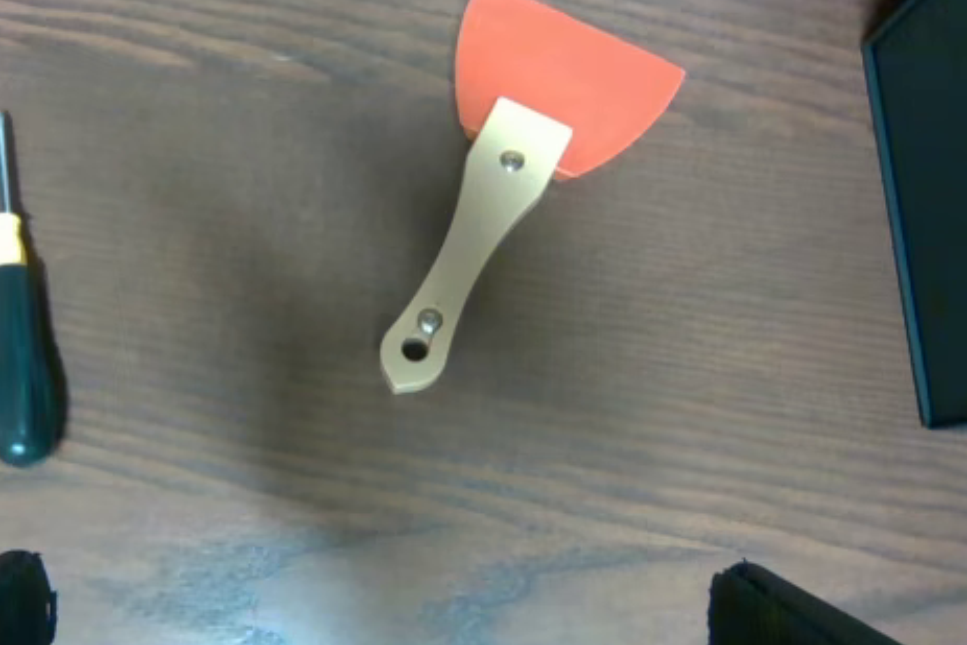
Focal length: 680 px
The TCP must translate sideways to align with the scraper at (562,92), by 75 mm right.
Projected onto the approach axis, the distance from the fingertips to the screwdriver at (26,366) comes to 150 mm.
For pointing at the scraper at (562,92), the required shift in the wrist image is up.
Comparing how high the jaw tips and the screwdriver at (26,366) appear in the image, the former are lower.
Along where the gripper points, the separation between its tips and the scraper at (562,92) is 235 mm.
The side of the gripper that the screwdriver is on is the left.
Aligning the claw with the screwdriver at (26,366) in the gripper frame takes 131 mm left and 41 mm down.
